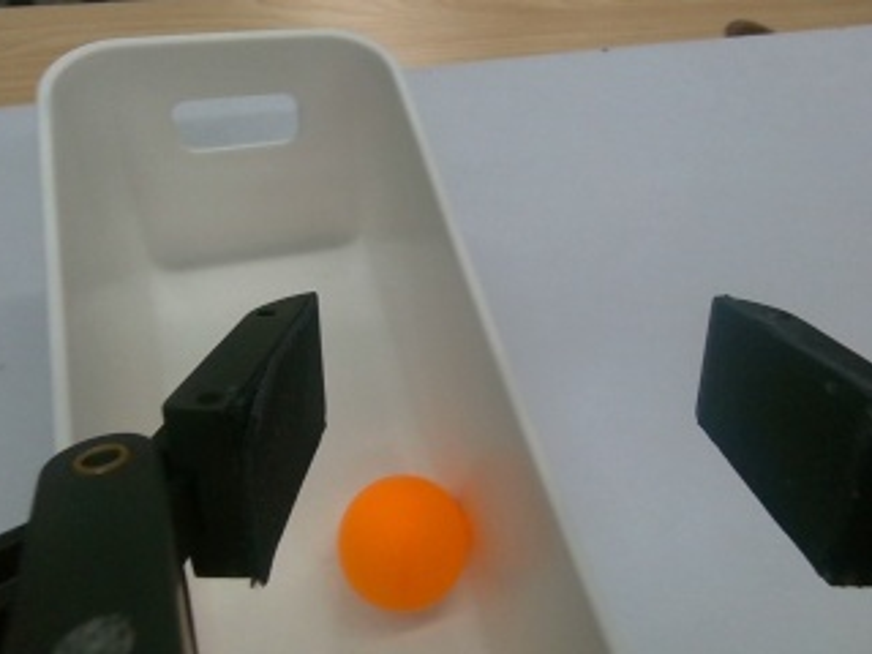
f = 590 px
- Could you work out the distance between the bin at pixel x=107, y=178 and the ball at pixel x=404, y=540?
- 6in
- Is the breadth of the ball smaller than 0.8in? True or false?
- False
